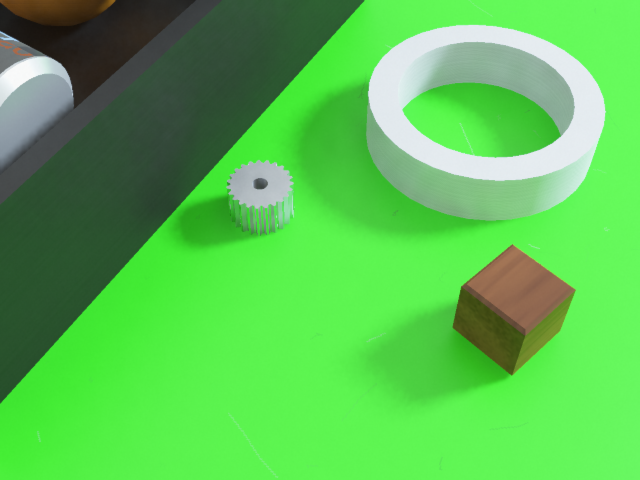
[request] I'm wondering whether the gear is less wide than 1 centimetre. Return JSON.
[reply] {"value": false}
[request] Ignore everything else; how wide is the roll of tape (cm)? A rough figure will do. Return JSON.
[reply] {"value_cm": 10}
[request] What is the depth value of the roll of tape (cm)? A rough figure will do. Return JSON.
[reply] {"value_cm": 34}
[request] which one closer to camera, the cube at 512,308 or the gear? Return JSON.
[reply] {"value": "cube"}
